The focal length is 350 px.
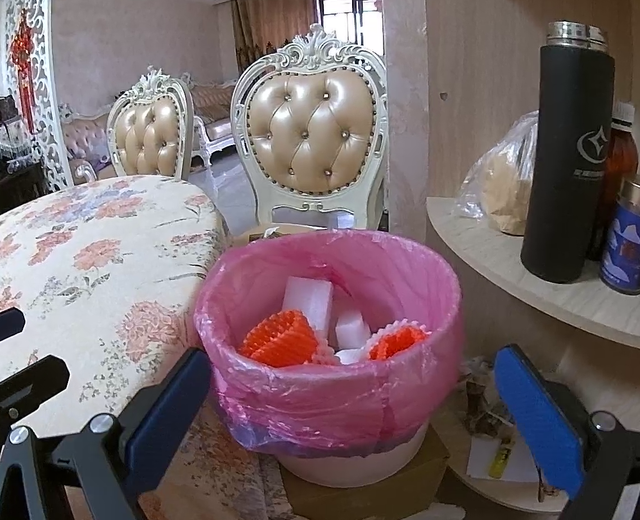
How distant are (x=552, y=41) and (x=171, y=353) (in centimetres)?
40.5

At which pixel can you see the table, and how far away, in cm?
(90, 243), 50.4 cm

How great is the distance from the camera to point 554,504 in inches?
12.96

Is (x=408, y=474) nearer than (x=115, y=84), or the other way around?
(x=408, y=474)

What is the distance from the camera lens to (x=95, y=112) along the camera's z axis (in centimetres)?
298.9

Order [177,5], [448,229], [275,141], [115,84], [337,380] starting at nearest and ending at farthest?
1. [337,380]
2. [448,229]
3. [275,141]
4. [115,84]
5. [177,5]

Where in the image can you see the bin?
(329, 333)

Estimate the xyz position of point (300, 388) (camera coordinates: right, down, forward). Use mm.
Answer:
(-14, 82, 213)

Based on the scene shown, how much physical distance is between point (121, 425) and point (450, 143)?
43.0 cm

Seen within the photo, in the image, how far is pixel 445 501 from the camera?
0.468 m

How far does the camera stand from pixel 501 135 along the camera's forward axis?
36.2cm

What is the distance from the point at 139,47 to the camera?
3.347 metres

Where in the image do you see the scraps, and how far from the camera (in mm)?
[485,402], 467 mm

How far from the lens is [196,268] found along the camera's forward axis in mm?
390

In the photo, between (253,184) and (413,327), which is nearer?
(413,327)

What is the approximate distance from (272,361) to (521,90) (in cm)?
39.6

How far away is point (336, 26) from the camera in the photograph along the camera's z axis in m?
4.429

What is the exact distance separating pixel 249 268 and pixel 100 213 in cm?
49.6

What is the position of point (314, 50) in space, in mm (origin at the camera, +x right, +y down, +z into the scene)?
(-32, -644, 931)

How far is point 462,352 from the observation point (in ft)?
0.796
